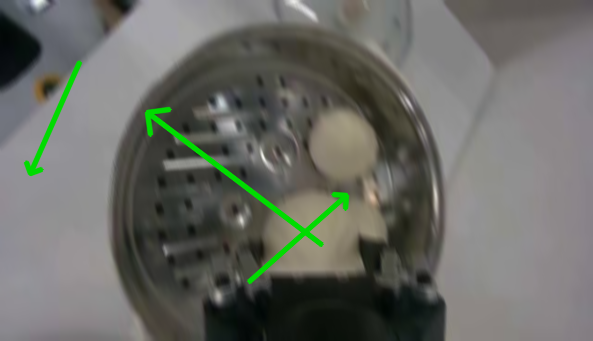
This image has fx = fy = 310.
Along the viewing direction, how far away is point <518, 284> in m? 0.429 m
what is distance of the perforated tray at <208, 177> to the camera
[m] 0.287 m
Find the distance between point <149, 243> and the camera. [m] 0.262 m
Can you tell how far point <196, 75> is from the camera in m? 0.269 m
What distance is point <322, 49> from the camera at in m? 0.286 m
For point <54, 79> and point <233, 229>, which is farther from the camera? Point <54, 79>
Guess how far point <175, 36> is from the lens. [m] 0.423 m
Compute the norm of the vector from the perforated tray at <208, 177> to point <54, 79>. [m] 0.760 m
